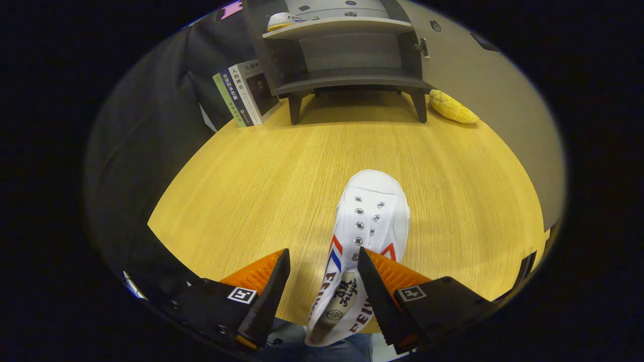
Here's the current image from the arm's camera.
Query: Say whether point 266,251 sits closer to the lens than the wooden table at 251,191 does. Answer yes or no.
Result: yes
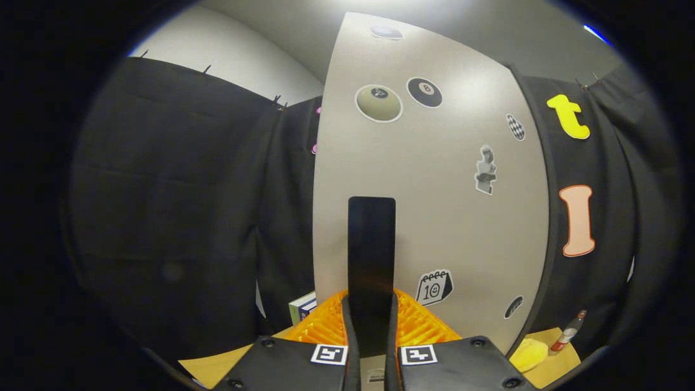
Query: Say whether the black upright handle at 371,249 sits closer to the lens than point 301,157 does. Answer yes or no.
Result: yes
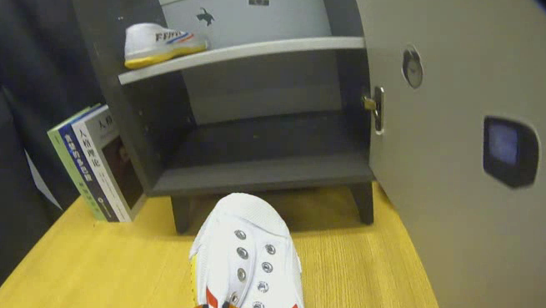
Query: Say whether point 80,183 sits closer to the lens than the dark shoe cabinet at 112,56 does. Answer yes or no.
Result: no
